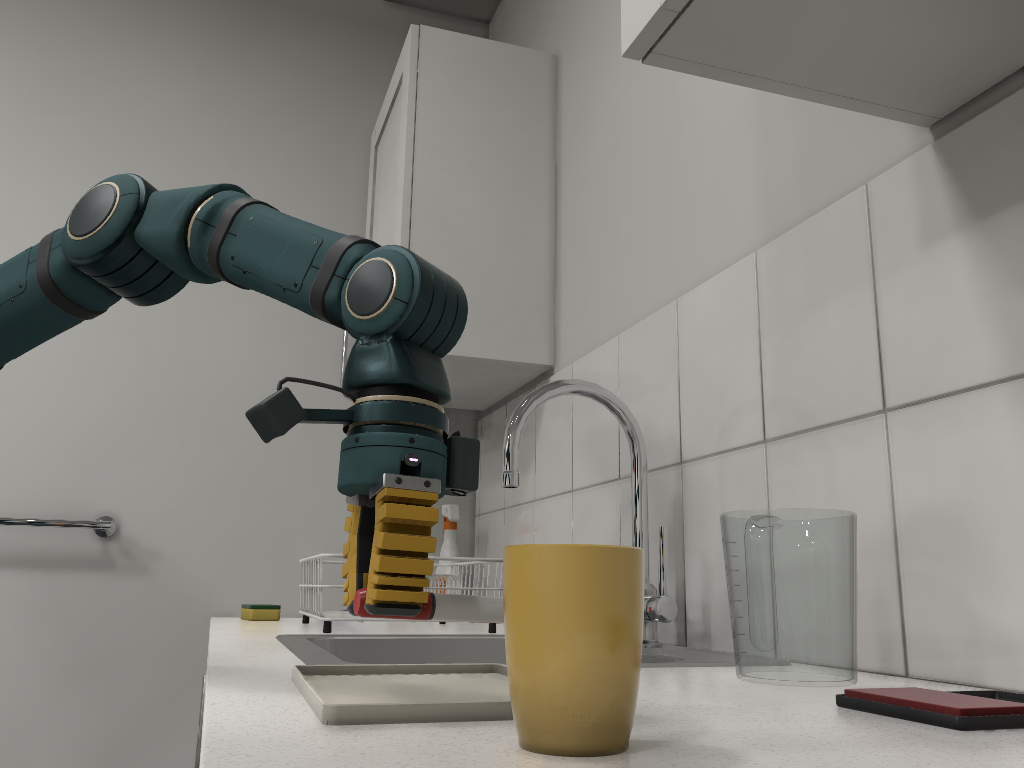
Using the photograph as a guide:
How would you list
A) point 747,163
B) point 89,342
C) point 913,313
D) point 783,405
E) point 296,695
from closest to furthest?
1. point 296,695
2. point 913,313
3. point 783,405
4. point 747,163
5. point 89,342

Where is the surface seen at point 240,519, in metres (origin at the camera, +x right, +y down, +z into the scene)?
(-0.638, 0.318, 2.033)

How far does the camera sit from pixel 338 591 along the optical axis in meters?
2.069

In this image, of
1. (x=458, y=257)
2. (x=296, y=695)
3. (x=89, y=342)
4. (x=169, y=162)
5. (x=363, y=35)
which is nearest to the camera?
(x=296, y=695)

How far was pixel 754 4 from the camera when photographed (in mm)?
673

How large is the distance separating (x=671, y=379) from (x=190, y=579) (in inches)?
50.01

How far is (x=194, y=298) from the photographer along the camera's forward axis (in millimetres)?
2108

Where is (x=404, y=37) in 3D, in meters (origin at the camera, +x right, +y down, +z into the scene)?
(-0.304, -0.980, 2.448)

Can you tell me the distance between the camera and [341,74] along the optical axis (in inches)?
92.95

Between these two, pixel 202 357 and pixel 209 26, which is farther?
pixel 209 26

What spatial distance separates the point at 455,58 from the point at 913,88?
1.250 m

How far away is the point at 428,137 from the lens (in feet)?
5.870

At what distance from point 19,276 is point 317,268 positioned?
0.351 metres

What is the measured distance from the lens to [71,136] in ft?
6.878

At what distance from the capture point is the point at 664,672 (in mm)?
820

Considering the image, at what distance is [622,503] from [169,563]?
3.703 ft

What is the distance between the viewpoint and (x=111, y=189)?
2.469ft

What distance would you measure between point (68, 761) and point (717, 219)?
5.600ft

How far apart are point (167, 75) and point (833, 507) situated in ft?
6.543

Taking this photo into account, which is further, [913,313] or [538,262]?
[538,262]

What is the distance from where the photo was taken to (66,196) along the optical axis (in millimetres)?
2063

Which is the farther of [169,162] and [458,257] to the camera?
[169,162]

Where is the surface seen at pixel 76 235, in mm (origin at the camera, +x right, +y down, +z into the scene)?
(-375, -128, 745)
